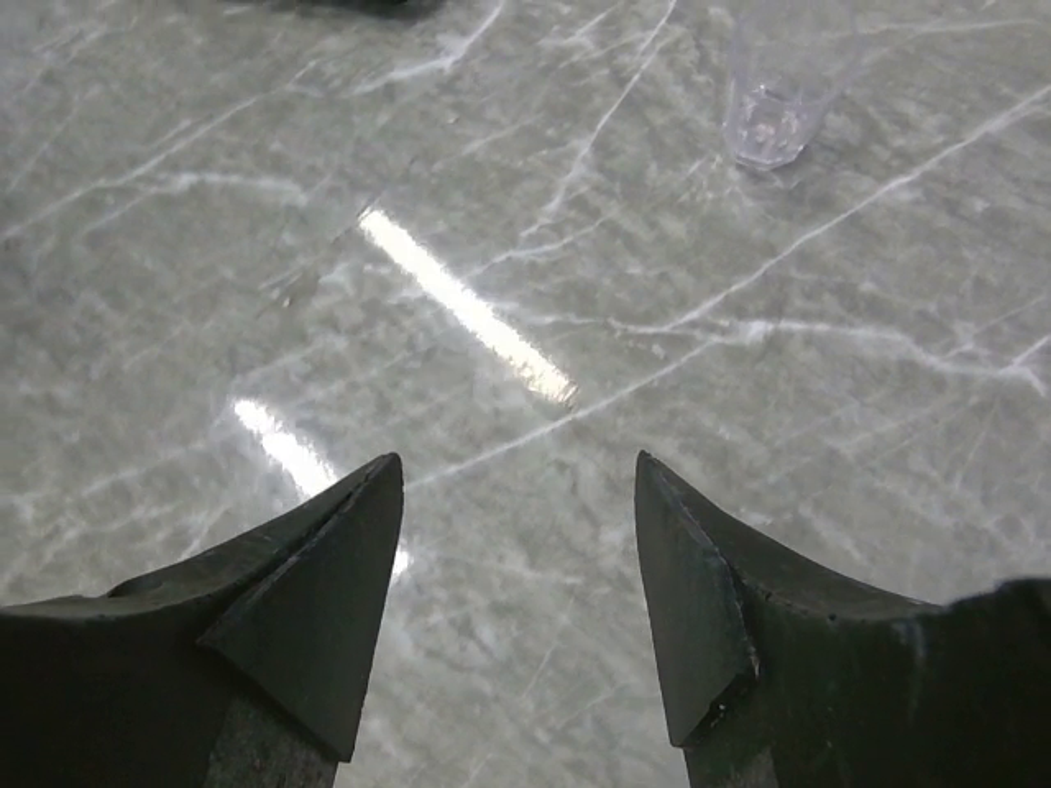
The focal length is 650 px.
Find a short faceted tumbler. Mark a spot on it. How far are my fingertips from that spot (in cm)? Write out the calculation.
Where the fingertips would meet: at (514, 470), depth ≈ 14.9 cm
Short faceted tumbler: at (793, 48), depth ≈ 39.3 cm
Ahead = object depth - fingertip depth = 39.3 - 14.9 = 24.4 cm
Right of the fingertips ≈ 16.3 cm
Down from the fingertips ≈ -22.9 cm
Straight-line distance = √(ahead² + right² + down²) = √(24.4² + 16.3² + (-22.9)²) = 37.2 cm
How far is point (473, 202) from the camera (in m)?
0.400
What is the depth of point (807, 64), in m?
0.390
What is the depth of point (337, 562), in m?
0.102
